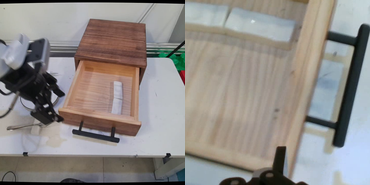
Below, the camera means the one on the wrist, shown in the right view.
**Question:** The white blocks located at (227, 20): how wide in mm? Roughly is fine.
**Answer:** 46 mm

**Question:** How far from the camera would you say the handle located at (349, 89) is in mm? Roughly is fine.
**Answer:** 349 mm

**Question:** Before I go further, how long is the white blocks located at (227, 20) in mm? Roughly is fine.
**Answer:** 105 mm

